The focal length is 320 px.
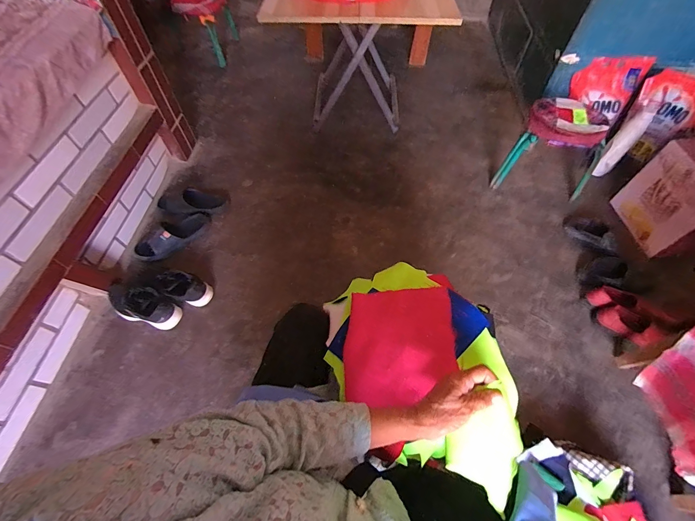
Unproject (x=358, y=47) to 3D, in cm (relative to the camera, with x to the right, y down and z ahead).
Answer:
(4.3, -83.0, 123.6)

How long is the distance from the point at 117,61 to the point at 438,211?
1248 mm

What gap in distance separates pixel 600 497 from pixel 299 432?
2.658ft

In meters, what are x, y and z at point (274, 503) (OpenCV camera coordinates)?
(-0.061, 0.201, 0.263)

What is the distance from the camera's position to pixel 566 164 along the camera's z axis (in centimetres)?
137.5

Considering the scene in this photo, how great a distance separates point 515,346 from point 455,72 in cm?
163.8

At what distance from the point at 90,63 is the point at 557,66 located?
171.6 centimetres

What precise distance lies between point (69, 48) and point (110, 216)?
0.48 metres

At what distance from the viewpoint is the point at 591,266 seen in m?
1.12

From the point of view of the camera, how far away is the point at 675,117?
1.21 metres

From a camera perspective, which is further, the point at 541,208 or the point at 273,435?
the point at 541,208

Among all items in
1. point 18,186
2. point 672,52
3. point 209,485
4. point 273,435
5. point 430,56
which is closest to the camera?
point 209,485

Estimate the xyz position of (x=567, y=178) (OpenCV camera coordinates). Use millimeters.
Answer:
(934, -347, 1351)

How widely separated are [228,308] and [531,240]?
1151 mm

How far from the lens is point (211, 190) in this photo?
127.4 centimetres

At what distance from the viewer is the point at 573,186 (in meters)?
1.34

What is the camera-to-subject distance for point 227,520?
0.23 meters

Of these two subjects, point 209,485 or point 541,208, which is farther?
point 541,208

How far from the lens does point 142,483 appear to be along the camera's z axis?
19.0cm

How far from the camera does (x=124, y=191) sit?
3.666 ft

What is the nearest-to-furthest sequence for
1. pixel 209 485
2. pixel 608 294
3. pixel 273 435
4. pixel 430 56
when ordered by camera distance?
1. pixel 209 485
2. pixel 273 435
3. pixel 608 294
4. pixel 430 56

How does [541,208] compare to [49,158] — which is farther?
[541,208]

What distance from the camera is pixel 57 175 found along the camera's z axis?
915 millimetres
